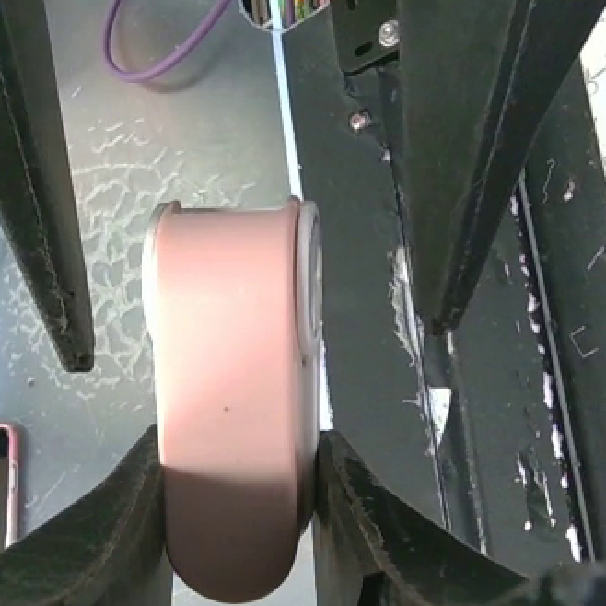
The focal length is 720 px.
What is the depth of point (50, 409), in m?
0.580
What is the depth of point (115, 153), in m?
0.551
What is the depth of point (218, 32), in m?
0.491
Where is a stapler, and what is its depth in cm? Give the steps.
Location: (231, 415)
Opposite edges: (232, 210), (232, 603)
Span in pixels = 603 − 210 = 393 px
True span ≈ 6.3 cm
Depth = focal length × true span ÷ span in pixels = 720 × 6.3 ÷ 393 = 11.5 cm
